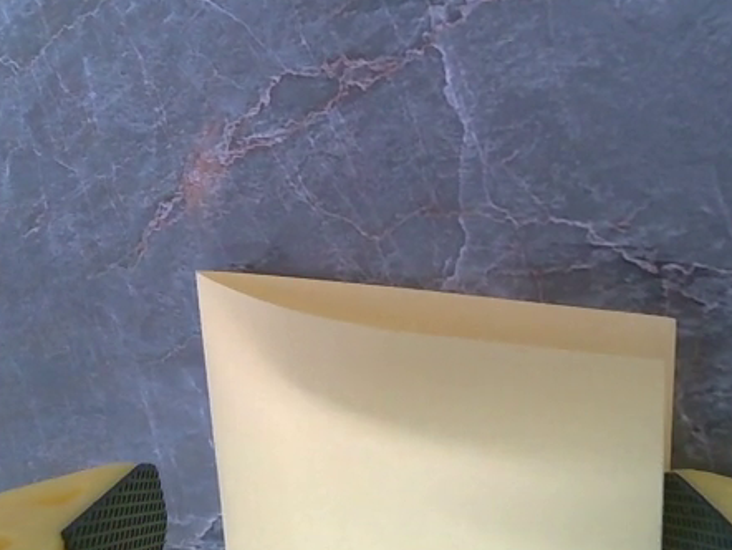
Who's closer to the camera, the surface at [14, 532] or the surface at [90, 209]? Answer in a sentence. Between the surface at [14, 532] and the surface at [90, 209], the one more in the foreground is the surface at [14, 532].
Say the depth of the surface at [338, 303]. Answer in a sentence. In this image, the depth of the surface at [338, 303] is roughly 121 millimeters.
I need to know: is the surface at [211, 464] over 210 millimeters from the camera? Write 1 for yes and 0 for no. 0
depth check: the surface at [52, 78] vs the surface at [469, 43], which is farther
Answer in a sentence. Of the surface at [52, 78] and the surface at [469, 43], the one farther from the camera is the surface at [52, 78].
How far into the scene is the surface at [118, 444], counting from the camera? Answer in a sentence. The surface at [118, 444] appears at a camera distance of 176 millimeters.
